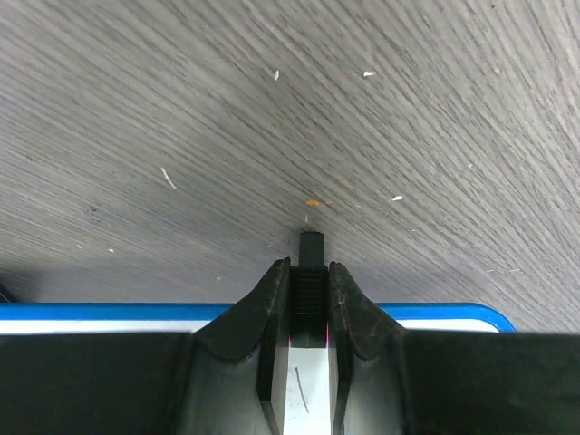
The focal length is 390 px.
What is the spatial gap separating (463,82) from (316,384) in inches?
4.56

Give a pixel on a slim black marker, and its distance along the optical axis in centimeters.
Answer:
(312, 243), 14.4 centimeters

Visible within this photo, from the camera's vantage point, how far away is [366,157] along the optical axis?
12.1 centimetres

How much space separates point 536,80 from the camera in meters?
0.10

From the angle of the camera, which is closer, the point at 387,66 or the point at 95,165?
the point at 387,66

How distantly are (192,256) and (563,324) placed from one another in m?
0.21

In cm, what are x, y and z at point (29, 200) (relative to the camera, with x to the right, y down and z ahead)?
(-8.8, -0.6, 13.7)

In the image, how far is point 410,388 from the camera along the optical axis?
33mm

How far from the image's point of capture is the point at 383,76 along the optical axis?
100mm

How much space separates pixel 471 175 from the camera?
126 mm

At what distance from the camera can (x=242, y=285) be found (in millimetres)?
180

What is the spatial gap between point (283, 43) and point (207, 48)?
1.8 centimetres

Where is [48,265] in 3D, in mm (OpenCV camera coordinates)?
(-100, 20, 168)

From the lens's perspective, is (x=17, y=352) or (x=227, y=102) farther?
(x=227, y=102)

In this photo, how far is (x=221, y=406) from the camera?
51mm

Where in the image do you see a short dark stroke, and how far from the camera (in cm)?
(299, 385), 14.8 cm

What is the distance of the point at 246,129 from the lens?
114mm

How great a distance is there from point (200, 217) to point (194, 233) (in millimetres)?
10
